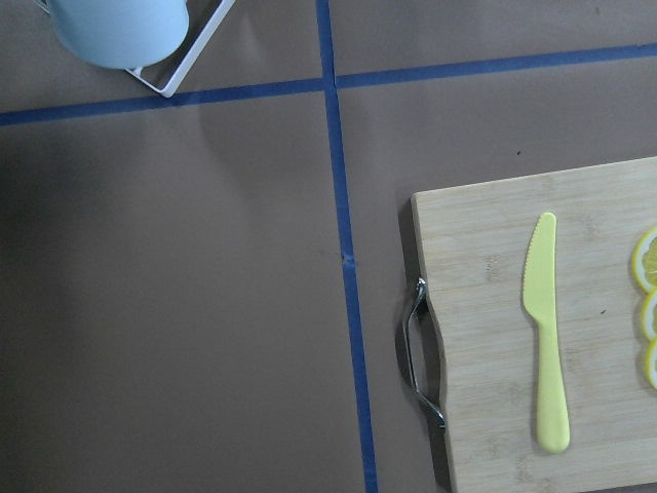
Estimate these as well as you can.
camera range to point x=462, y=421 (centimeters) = 35.6
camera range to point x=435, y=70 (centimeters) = 36.2
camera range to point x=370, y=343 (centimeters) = 36.6
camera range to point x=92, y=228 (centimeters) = 36.7
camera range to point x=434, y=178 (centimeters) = 36.3
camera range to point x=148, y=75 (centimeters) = 36.0
